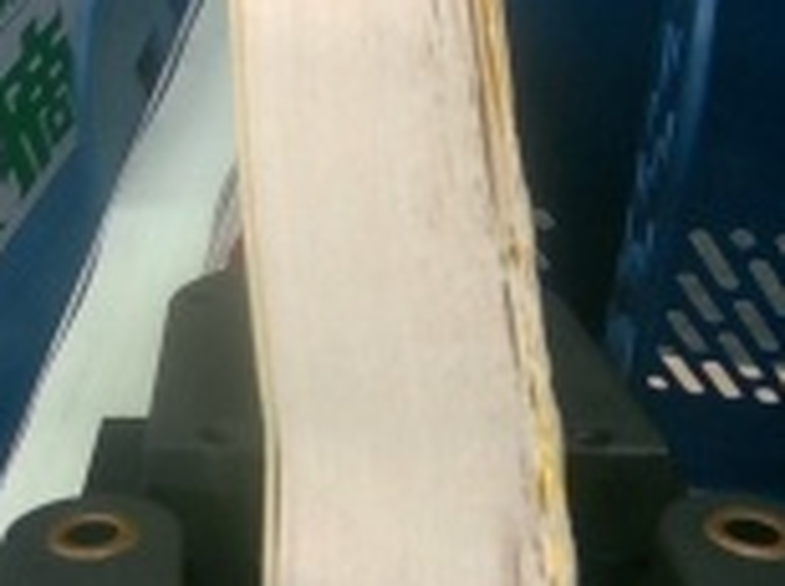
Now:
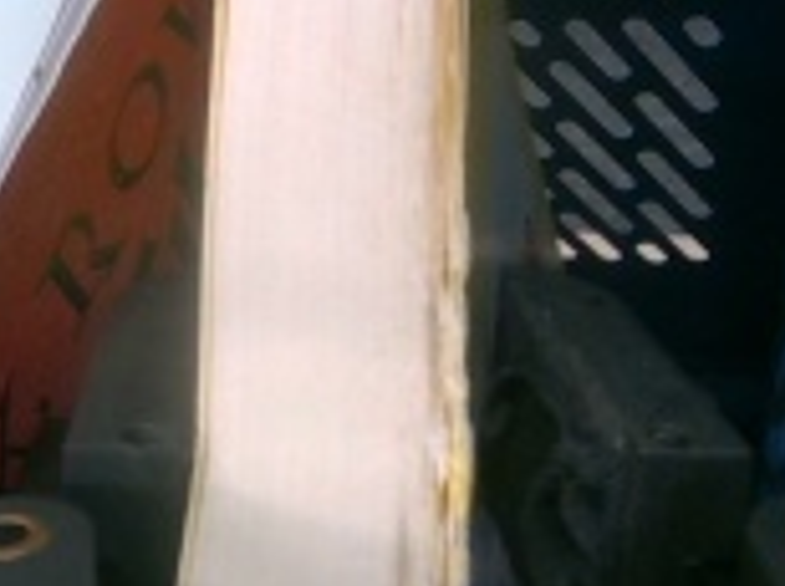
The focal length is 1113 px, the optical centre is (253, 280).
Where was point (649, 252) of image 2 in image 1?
hidden
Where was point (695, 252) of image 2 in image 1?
hidden
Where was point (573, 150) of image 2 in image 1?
hidden
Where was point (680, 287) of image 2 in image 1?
hidden
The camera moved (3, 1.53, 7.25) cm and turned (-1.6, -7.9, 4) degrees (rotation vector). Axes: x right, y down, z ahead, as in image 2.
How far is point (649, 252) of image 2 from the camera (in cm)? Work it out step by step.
Same point in image 1: hidden, so can't triangulate
Depth ≈ 26.9 cm
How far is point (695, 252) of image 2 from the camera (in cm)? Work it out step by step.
Same point in image 1: hidden, so can't triangulate
Depth ≈ 26.3 cm
